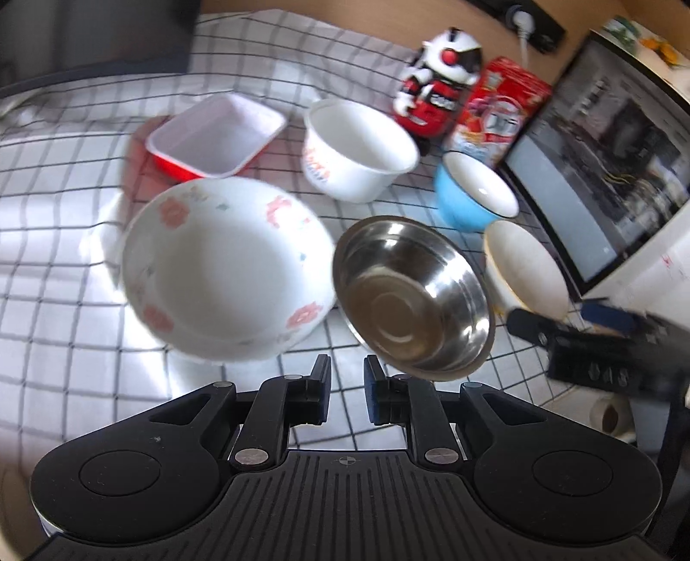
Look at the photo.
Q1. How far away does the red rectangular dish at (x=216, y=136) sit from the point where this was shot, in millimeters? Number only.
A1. 378

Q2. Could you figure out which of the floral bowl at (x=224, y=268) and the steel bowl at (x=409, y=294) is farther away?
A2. steel bowl

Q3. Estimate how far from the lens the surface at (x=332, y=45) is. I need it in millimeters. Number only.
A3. 423

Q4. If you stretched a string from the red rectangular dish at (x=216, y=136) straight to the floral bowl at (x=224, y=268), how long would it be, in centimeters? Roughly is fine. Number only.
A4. 22

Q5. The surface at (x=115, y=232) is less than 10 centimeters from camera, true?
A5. no

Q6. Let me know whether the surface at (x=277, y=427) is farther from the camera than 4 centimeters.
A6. yes

